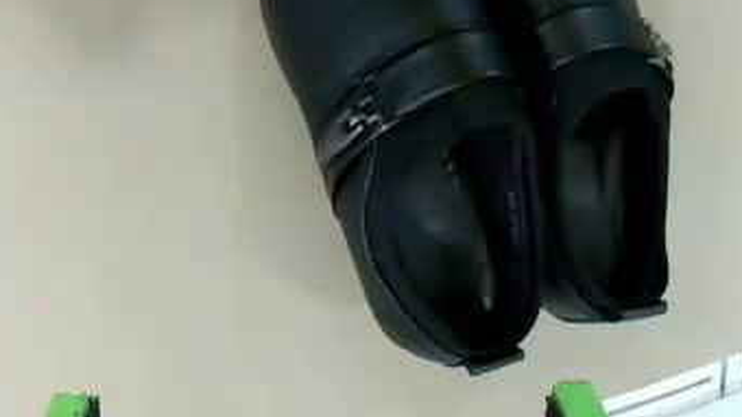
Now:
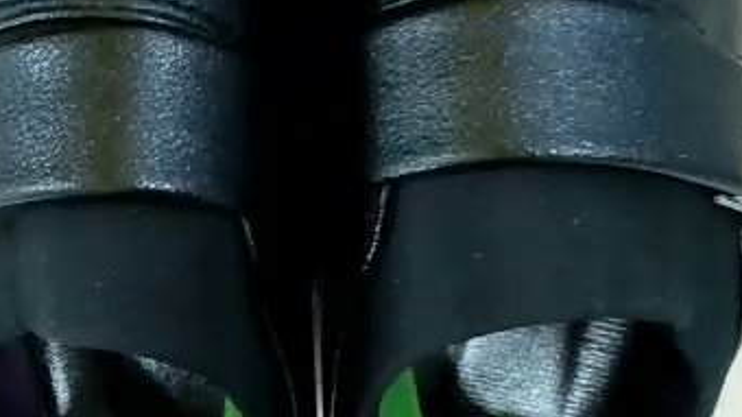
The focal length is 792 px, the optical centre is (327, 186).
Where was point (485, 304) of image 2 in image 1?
[593, 99]
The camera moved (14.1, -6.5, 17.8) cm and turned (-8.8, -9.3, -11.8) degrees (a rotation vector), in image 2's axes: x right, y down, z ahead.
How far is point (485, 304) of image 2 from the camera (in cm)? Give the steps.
Same point in image 1: (593, 99)
Lens distortion: too large to triangulate
Depth ≈ 9.2 cm
